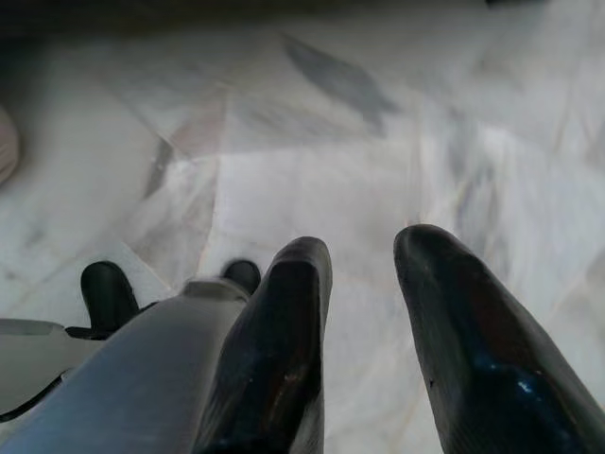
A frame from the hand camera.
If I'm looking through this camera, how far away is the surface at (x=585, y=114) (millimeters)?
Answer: 731
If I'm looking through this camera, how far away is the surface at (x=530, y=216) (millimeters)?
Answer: 687
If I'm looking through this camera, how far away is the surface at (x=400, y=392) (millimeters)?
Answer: 640
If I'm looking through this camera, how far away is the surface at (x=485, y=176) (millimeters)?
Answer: 684
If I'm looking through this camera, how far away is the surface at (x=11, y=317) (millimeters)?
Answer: 584
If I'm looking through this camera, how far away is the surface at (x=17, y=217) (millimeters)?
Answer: 587
